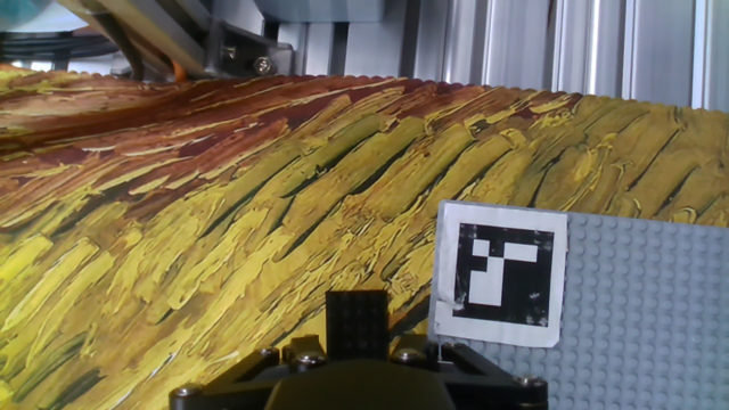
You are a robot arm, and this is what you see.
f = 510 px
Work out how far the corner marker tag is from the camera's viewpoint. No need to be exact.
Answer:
About 27 cm.
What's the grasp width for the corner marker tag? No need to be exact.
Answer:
Best guess: 7 cm.
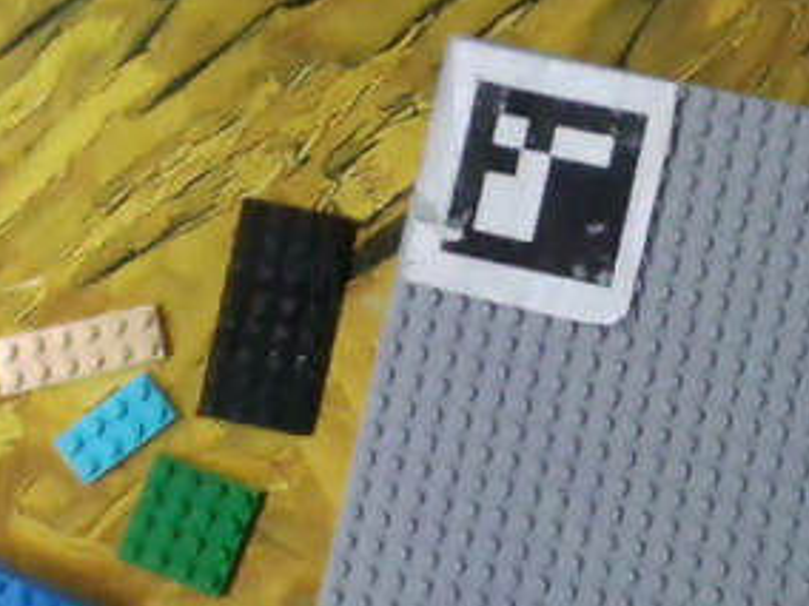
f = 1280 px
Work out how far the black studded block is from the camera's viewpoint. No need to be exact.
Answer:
About 36 cm.
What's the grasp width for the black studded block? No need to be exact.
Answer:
Best guess: 3 cm.
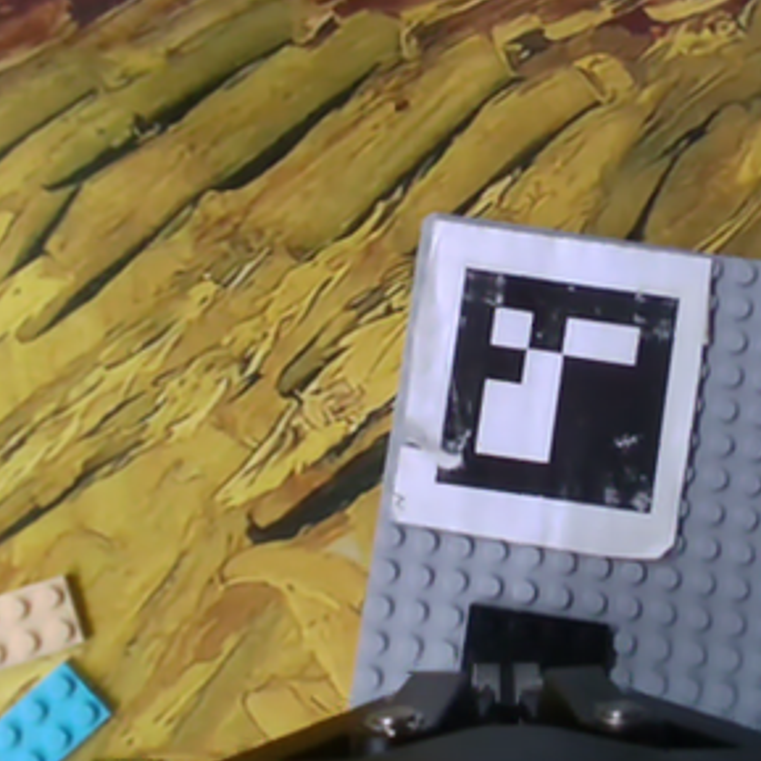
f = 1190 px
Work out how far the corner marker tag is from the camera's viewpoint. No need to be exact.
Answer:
About 27 cm.
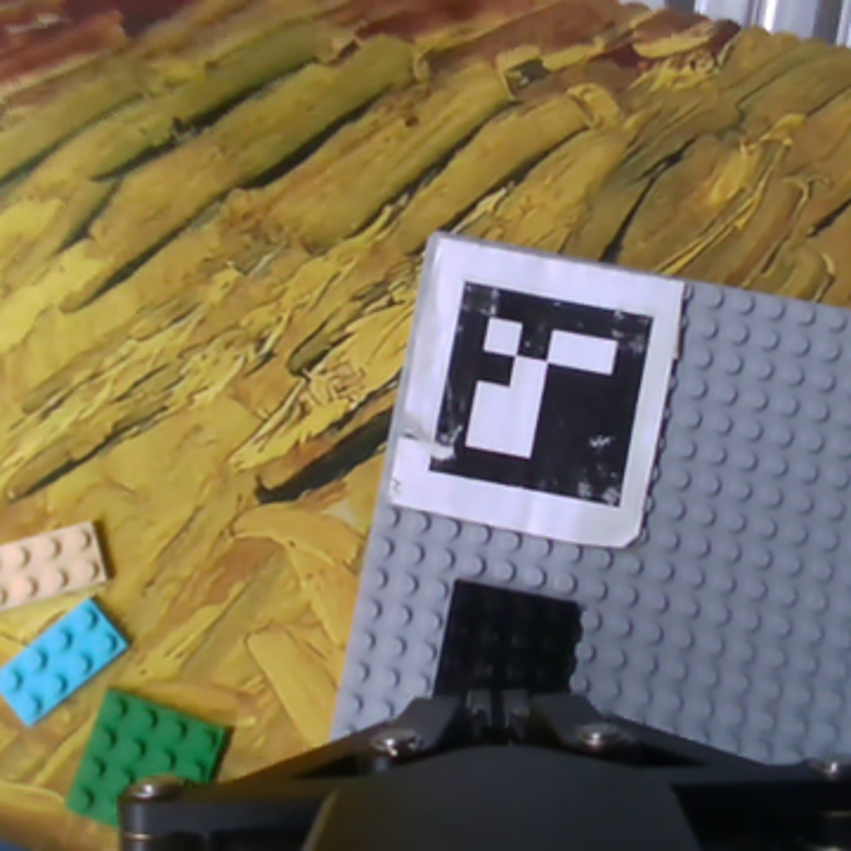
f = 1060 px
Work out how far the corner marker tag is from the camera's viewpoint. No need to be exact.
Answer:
About 27 cm.
